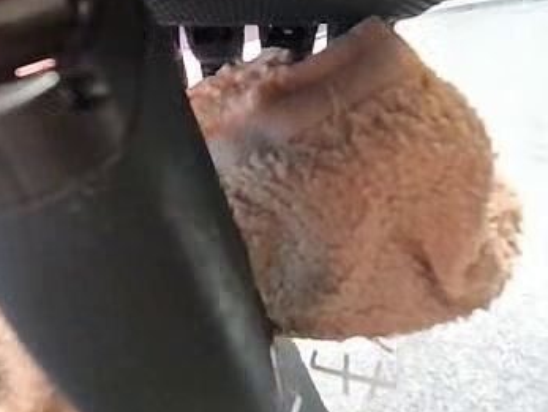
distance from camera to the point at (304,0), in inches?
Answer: 2.8 inches
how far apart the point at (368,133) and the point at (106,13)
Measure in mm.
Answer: 49 millimetres
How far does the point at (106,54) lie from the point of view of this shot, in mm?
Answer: 55 millimetres
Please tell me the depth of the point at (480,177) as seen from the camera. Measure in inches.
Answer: 3.4 inches
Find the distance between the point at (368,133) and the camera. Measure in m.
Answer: 0.086 metres
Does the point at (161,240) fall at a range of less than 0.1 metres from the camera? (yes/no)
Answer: yes
